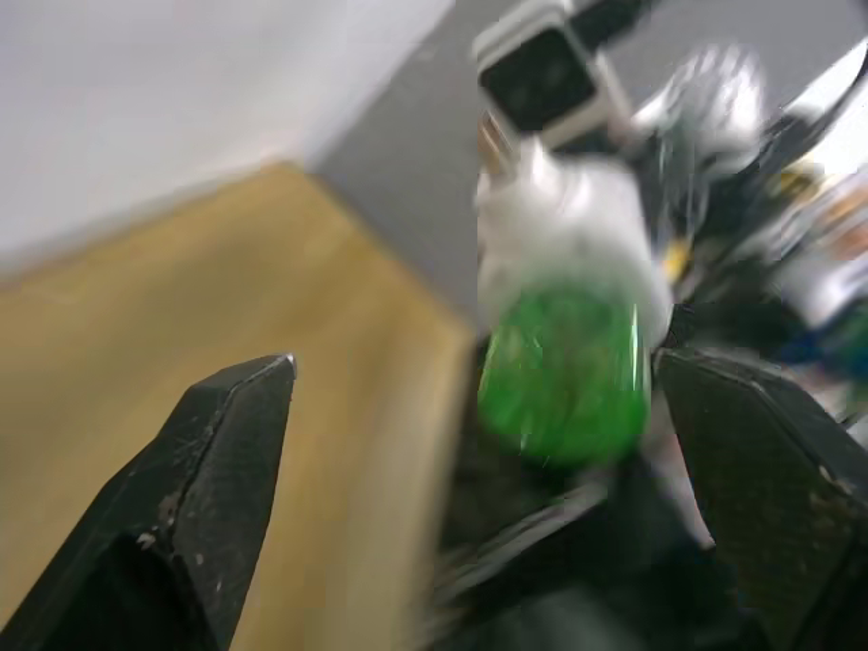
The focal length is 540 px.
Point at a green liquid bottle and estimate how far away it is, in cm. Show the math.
Location: (564, 373)
Edge pixels: (547, 462), (590, 291)
Apparent size = √((590 - 547)² + (462 - 291)²) = 176 px
Physical size ≈ 4.1 cm
Depth = focal length · physical size / apparent size = 540 · 4.1 / 176 = 12.6 cm
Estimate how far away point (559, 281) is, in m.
0.128
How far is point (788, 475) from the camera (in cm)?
6.7
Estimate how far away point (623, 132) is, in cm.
21.4
